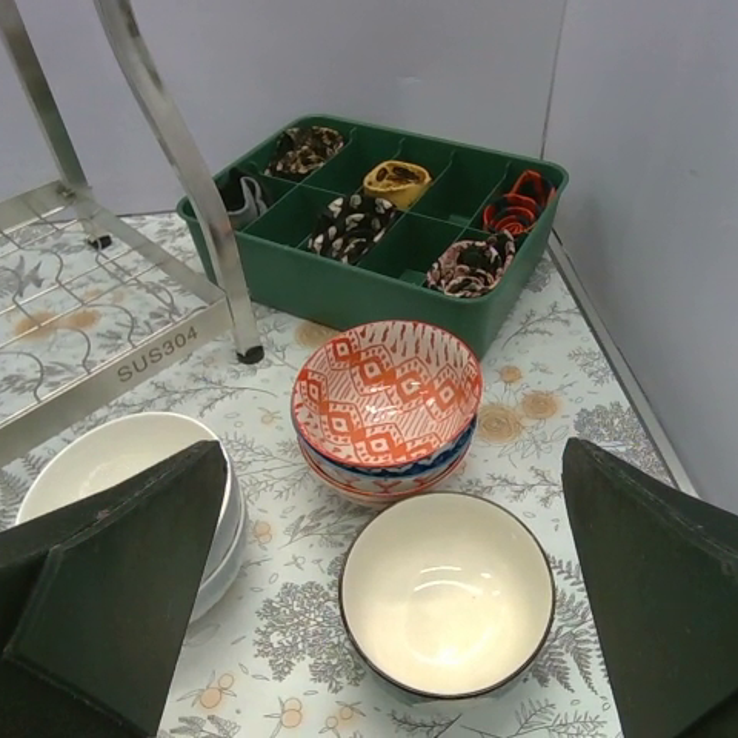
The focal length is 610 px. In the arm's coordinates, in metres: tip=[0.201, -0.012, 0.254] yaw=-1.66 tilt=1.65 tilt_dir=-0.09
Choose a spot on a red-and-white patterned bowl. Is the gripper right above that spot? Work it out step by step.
Red-and-white patterned bowl: pixel (388, 392)
Where the gripper would land: (401, 689)
Offset right in the image ~ -0.010 m
Offset up in the image ~ 0.197 m
Image right, in the arm's axes = (cos(yaw), sin(yaw)) = (cos(-1.66), sin(-1.66)) = (-0.089, -0.996)
Image up, in the arm's axes = (-sin(yaw), cos(yaw)) = (0.996, -0.089)
Move = offset right * image right + offset up * image up = -0.010 * (-0.089, -0.996) + 0.197 * (0.996, -0.089) = (0.197, -0.008) m
Target = tip + move = (0.201, -0.012) + (0.197, -0.008) = (0.398, -0.020) m
Distance to move = sqrt(0.197**2 + (-0.008)**2) = 0.197 m
Lined up (within 0.02 m)? 0.197 >= 0.02, so no
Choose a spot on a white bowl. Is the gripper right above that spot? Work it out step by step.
White bowl: pixel (446, 585)
Where the gripper would land: (401, 689)
Offset right in the image ~ 0.026 m
Offset up in the image ~ 0.073 m
Image right, in the arm's axes = (cos(yaw), sin(yaw)) = (cos(-1.66), sin(-1.66)) = (-0.089, -0.996)
Image up, in the arm's axes = (-sin(yaw), cos(yaw)) = (0.996, -0.089)
Move = offset right * image right + offset up * image up = 0.026 * (-0.089, -0.996) + 0.073 * (0.996, -0.089) = (0.070, -0.032) m
Target = tip + move = (0.201, -0.012) + (0.070, -0.032) = (0.271, -0.044) m
Distance to move = sqrt(0.070**2 + (-0.032)**2) = 0.077 m
Lined up (within 0.02 m)? 0.077 >= 0.02, so no
